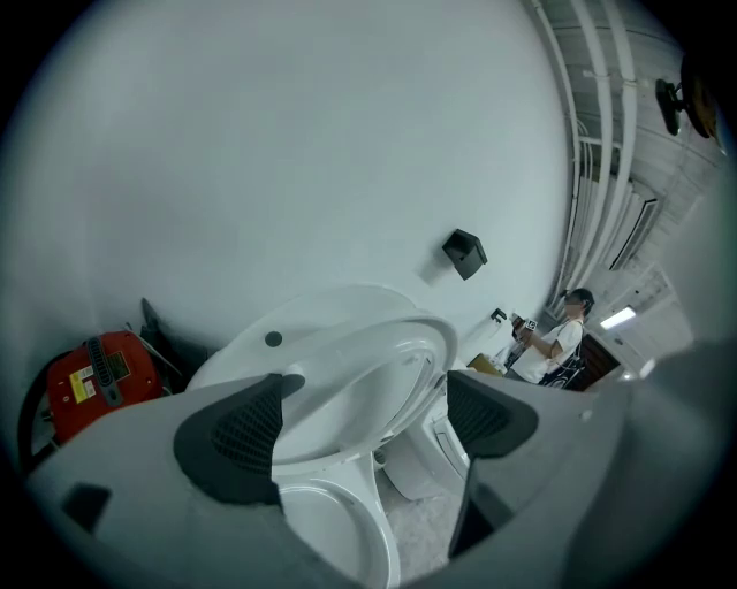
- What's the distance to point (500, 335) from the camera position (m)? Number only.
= 2.042
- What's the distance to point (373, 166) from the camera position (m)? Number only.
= 0.388
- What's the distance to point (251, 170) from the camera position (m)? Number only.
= 0.286
